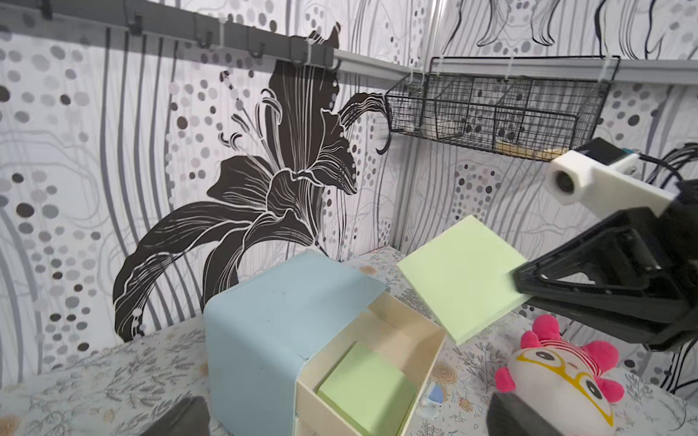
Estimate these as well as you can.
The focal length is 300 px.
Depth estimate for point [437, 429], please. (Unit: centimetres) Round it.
39 cm
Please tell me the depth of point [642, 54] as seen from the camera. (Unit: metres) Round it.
0.52 m
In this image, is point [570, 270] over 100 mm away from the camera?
Yes
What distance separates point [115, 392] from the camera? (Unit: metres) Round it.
0.37 m
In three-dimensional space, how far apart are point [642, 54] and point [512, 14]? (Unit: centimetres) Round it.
23 cm
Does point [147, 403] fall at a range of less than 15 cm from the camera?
No
